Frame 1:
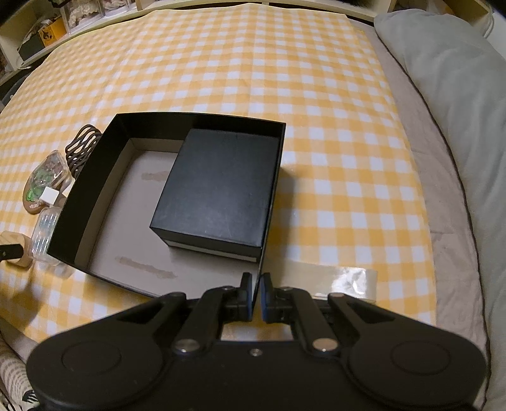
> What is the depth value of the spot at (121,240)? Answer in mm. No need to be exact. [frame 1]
229 millimeters
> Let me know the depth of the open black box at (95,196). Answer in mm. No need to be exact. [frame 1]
215 millimeters
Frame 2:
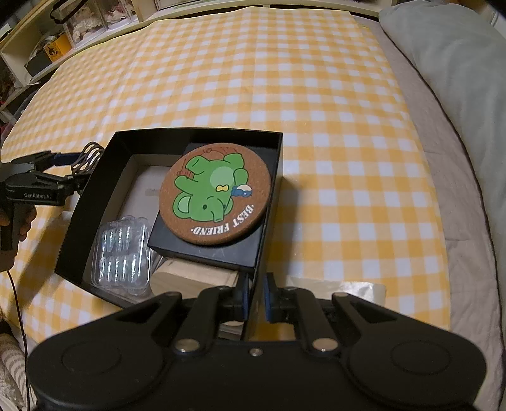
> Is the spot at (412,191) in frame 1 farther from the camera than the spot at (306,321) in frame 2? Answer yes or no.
Yes
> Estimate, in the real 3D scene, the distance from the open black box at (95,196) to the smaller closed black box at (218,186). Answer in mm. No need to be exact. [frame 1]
148 millimeters
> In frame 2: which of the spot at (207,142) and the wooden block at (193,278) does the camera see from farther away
The spot at (207,142)
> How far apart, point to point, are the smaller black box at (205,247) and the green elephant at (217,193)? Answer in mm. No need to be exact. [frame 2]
45 millimeters
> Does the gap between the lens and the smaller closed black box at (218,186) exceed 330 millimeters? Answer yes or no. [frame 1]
No
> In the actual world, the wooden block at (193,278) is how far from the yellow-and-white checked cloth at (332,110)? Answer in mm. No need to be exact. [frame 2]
271 millimeters
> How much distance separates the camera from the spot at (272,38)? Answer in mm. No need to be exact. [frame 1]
359 millimeters
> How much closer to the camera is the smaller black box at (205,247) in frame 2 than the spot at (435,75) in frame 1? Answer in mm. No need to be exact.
92 millimeters
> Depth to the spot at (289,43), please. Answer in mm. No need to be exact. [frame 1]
355 millimeters
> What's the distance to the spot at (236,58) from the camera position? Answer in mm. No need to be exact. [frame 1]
337 millimeters
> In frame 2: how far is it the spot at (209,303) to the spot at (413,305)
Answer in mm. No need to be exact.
218 millimeters
